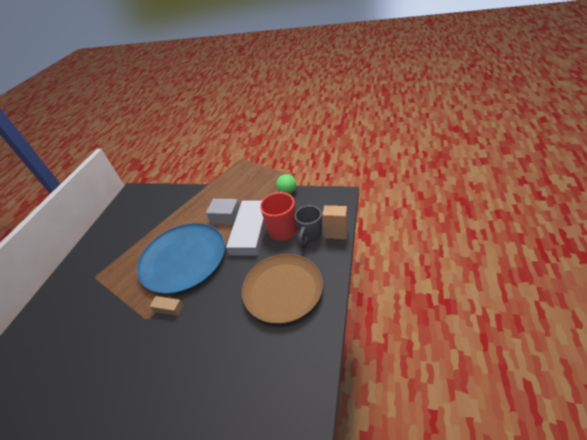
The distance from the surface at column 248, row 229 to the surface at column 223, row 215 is 11 cm.
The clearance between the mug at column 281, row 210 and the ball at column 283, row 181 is 5 cm.
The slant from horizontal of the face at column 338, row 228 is 90 deg.
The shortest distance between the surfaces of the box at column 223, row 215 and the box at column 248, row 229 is 1 cm.
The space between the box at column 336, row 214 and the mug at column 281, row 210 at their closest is 8 cm.
